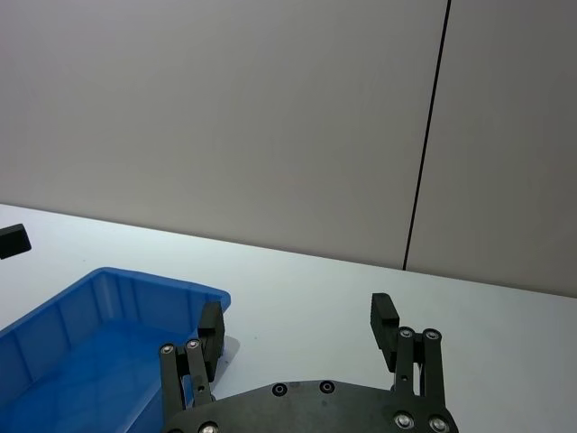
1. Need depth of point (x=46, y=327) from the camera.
about 35.9 centimetres
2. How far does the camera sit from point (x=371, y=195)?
about 55.6 centimetres
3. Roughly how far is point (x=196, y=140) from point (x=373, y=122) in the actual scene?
about 29.9 centimetres
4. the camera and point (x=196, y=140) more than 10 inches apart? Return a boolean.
true
